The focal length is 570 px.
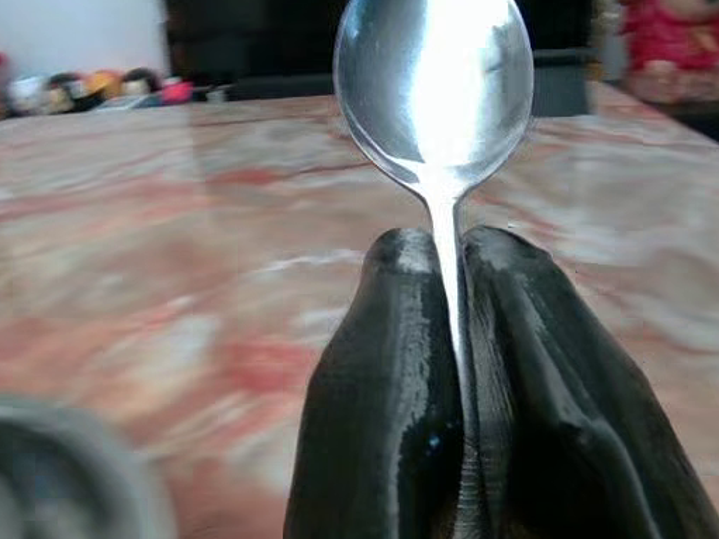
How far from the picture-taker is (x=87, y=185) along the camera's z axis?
55.7 cm

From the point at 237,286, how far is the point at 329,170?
0.821 ft

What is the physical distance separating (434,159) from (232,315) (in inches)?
9.12

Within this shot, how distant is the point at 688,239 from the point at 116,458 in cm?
37.7

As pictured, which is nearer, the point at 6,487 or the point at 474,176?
the point at 474,176

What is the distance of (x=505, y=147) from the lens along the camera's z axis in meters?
0.113

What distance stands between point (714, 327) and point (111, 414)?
29.8cm

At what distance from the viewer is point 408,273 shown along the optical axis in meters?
0.080

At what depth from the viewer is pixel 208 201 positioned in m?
0.499

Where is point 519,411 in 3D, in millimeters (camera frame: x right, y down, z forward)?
(18, 16, 61)

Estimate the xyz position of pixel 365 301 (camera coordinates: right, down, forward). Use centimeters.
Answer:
(0.1, 0.4, 7.5)

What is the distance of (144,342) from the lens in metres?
0.301

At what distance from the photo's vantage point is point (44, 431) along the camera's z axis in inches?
6.85

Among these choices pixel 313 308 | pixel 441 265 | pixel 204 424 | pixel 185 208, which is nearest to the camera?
pixel 441 265

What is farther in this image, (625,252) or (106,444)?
(625,252)

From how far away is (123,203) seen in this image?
505mm

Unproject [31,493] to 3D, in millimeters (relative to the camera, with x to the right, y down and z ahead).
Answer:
(-92, 63, 158)

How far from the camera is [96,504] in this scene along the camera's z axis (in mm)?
153

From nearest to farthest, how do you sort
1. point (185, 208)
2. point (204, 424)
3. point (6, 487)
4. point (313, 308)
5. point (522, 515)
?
point (522, 515) → point (6, 487) → point (204, 424) → point (313, 308) → point (185, 208)

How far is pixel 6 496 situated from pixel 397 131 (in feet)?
0.451

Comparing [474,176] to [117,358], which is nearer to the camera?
[474,176]

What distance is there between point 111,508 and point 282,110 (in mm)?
762

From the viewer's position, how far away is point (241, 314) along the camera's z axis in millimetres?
324
